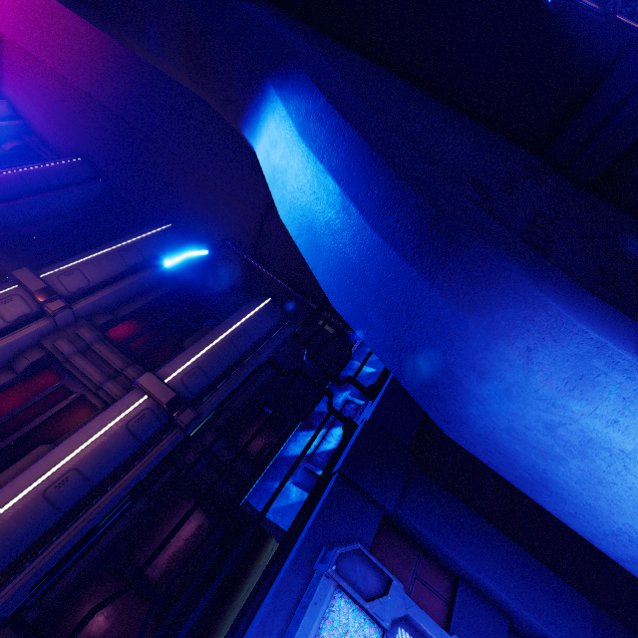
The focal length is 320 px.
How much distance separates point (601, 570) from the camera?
11.2 feet

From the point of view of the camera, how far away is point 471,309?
2162 mm

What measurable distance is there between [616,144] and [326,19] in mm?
6546

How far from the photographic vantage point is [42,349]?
849 centimetres

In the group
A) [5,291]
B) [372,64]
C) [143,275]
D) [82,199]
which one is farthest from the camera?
[82,199]

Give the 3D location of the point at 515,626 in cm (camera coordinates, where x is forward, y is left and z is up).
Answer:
(280, -173, -270)

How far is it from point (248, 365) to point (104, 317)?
15.2 feet

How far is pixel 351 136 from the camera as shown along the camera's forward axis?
287cm

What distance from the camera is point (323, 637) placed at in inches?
76.2

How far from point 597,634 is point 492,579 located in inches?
39.6

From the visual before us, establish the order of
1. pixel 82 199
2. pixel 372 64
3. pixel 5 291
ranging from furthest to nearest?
pixel 82 199, pixel 5 291, pixel 372 64

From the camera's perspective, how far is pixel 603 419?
1.91 metres

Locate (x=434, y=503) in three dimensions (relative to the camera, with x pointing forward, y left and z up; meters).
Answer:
(2.96, -1.07, -1.71)

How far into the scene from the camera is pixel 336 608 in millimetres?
2039

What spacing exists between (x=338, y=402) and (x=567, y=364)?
288 centimetres

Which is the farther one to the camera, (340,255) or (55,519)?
(55,519)

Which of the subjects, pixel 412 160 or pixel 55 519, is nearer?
pixel 412 160

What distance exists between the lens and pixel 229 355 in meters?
9.28

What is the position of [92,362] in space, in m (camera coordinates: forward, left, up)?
(8.70, 6.19, -1.18)

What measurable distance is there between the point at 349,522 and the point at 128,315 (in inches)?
393

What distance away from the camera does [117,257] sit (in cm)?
1002

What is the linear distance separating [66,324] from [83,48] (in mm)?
9115

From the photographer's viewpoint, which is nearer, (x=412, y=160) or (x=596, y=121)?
(x=412, y=160)
